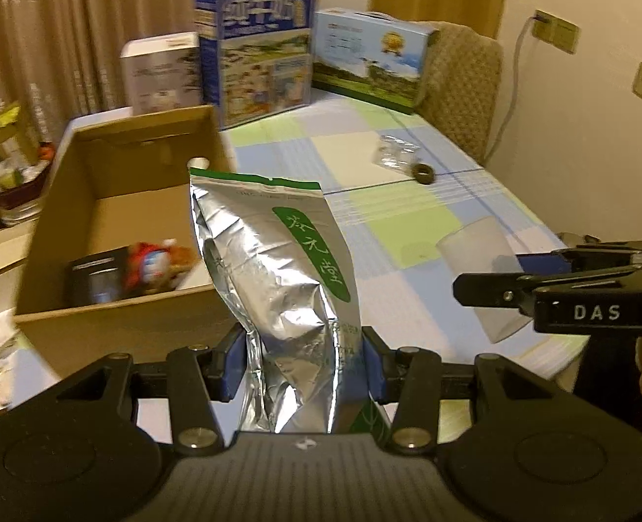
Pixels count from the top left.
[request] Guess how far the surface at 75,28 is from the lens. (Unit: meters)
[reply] It's 1.029 meters away.
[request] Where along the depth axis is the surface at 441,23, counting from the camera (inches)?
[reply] Somewhere near 33.1 inches.
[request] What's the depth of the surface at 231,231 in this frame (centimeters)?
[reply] Somewhere near 15.0 centimeters.
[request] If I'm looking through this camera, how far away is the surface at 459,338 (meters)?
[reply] Looks like 0.394 meters.
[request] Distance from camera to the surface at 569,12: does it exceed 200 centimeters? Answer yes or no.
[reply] no
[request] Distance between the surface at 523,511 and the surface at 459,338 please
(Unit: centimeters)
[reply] I'd say 38.1 centimeters.
